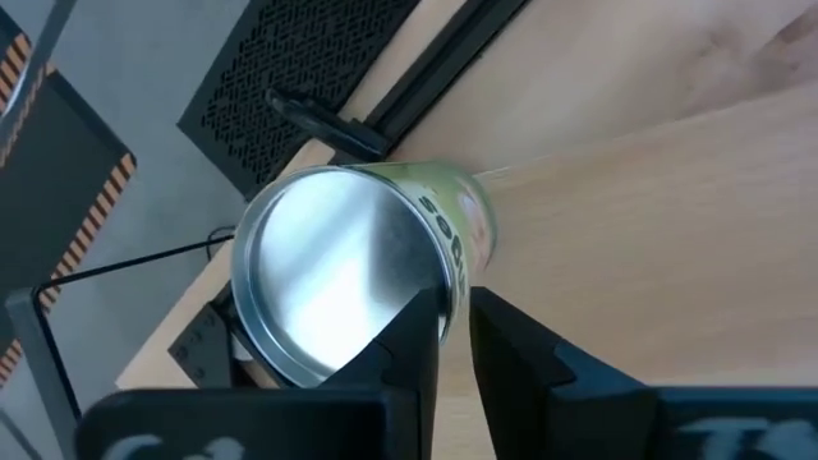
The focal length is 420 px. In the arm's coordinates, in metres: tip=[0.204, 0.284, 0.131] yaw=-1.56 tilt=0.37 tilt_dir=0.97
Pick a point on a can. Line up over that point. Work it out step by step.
Can: at (362, 234)
Spot straight below the gripper: (496, 246)
Gap right in the image ≈ -0.029 m
Gap up in the image ≈ 0.017 m
Image right, in the arm's axes = (cos(yaw), sin(yaw)) = (cos(-1.56), sin(-1.56)) = (0.011, -1.000)
Image up, in the arm's axes = (-sin(yaw), cos(yaw)) = (1.000, 0.011)
Move = gap right * image right + gap up * image up = -0.029 * (0.011, -1.000) + 0.017 * (1.000, 0.011) = (0.017, 0.029) m
Goal = tip + move = (0.204, 0.284) + (0.017, 0.029) = (0.221, 0.313) m
Length of the move = sqrt(0.017^2 + 0.029^2) = 0.034 m
Lined up already (within 0.02 m)? 0.034 >= 0.02, so no
